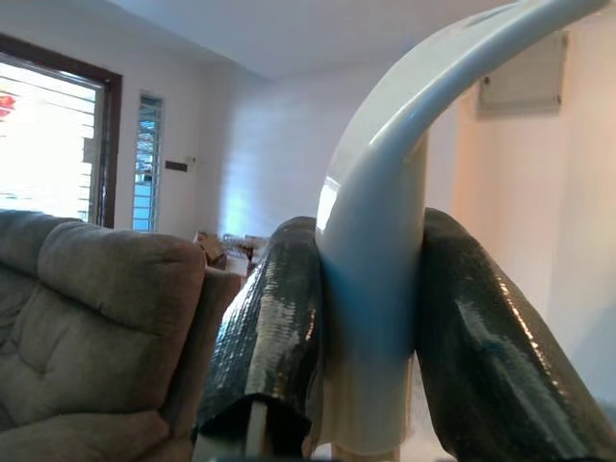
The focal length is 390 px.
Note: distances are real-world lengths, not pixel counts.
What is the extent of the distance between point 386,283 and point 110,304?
951mm

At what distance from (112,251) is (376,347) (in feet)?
3.17

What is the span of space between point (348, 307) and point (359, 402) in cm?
2.7

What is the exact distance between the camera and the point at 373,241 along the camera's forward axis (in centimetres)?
6.9

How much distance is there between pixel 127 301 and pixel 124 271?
0.224ft

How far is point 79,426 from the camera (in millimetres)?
779

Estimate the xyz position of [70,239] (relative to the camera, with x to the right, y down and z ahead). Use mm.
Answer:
(-647, 42, 1035)

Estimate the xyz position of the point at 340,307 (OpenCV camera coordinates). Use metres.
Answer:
(0.006, 0.016, 0.075)

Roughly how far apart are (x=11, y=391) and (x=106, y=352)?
0.35 meters

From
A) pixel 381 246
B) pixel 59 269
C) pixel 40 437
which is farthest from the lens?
pixel 59 269

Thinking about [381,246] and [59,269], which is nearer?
[381,246]

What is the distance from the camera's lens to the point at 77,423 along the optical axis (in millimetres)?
783

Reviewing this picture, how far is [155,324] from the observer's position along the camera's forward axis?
848mm

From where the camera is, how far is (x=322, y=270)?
0.07 meters

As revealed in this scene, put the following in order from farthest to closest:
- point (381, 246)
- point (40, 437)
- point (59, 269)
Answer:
point (59, 269) → point (40, 437) → point (381, 246)

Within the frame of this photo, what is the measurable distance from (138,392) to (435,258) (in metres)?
0.93

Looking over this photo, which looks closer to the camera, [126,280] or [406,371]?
[406,371]

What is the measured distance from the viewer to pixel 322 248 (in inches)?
2.88

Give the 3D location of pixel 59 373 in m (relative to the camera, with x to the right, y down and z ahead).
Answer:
(-0.573, 0.342, 0.875)

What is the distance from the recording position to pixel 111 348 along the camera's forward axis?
843 mm

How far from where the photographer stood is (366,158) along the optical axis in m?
0.07

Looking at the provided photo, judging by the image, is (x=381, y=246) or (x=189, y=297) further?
(x=189, y=297)

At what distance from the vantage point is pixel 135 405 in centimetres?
82.7
